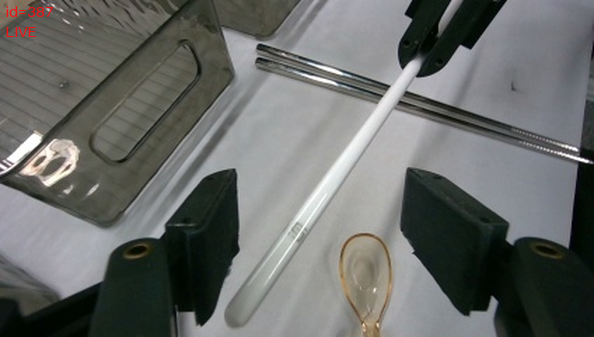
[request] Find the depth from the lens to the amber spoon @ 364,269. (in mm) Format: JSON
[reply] {"result_mm": 170}
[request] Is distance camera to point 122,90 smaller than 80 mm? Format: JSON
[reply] {"result": false}
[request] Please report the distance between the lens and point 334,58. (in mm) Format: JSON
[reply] {"result_mm": 250}
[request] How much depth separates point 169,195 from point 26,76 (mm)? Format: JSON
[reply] {"result_mm": 63}
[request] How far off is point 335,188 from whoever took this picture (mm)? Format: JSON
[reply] {"result_mm": 114}
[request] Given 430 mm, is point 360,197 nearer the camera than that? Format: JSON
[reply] {"result": true}
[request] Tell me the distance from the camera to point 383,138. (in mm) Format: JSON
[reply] {"result_mm": 210}
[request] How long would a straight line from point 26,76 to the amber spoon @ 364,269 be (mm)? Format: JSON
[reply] {"result_mm": 321}
